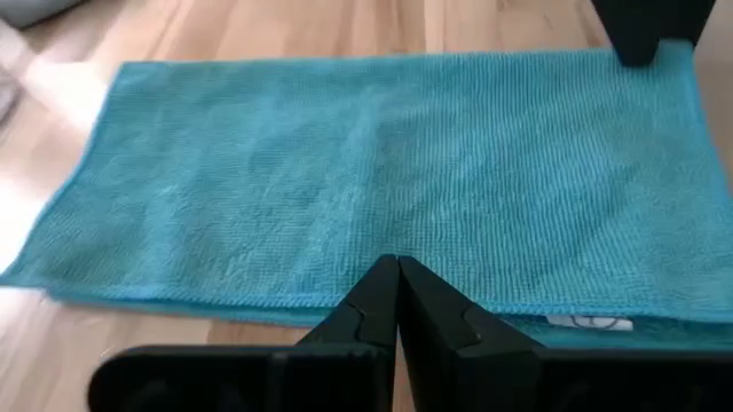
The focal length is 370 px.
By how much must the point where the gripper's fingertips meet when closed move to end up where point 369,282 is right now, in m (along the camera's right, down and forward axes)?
(-0.010, -0.003, -0.026)

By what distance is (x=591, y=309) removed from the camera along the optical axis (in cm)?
13.1

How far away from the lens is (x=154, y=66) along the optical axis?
23.2 centimetres

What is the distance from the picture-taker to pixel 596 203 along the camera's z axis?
153 mm

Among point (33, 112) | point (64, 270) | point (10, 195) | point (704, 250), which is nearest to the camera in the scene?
point (704, 250)

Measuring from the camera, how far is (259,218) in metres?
0.17

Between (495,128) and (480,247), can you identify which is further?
(495,128)

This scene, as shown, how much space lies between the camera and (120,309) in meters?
0.15

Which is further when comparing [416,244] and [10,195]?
[10,195]

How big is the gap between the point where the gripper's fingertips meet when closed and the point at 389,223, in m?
0.05

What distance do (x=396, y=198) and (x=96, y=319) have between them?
13.5 cm

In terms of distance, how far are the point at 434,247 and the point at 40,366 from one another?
162 millimetres

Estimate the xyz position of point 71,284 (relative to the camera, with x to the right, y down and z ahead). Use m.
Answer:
(-0.130, 0.033, 0.160)

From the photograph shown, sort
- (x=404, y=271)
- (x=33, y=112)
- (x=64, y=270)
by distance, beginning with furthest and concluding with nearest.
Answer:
(x=33, y=112) → (x=64, y=270) → (x=404, y=271)

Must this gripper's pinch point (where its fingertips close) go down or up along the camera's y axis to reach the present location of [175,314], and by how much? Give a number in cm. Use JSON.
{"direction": "down", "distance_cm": 2.3}

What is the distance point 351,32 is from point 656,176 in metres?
0.18

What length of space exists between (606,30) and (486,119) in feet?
0.26

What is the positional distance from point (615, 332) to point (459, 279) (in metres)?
0.06

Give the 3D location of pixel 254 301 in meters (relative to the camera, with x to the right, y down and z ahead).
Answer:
(-0.046, 0.037, 0.148)

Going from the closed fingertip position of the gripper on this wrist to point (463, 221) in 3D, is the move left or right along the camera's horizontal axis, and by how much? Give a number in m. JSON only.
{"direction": "right", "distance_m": 0.029}

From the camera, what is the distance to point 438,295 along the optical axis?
77 mm

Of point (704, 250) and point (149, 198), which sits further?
point (149, 198)

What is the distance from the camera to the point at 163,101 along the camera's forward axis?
21.5cm

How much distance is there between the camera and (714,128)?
16.5 centimetres

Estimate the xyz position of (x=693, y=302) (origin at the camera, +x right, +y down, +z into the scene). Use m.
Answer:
(0.113, 0.032, 0.128)

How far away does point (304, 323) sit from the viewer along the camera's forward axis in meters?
0.14

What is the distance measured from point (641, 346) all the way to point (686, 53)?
6.08 inches
